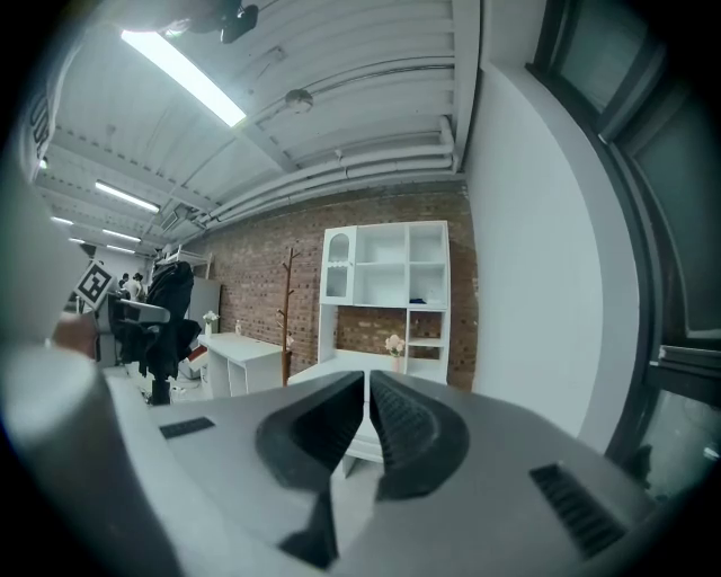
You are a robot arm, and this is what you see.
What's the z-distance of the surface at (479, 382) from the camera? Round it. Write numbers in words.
four feet
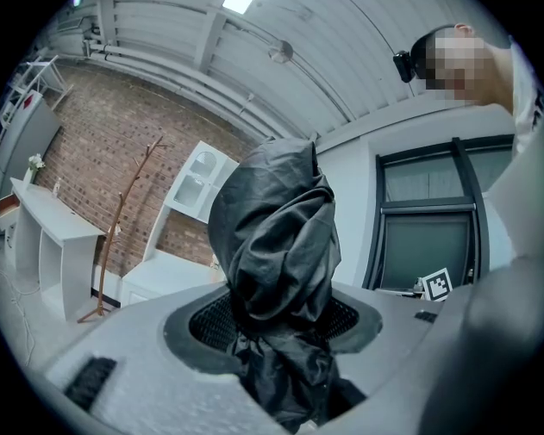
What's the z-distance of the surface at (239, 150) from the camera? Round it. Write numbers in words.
five feet
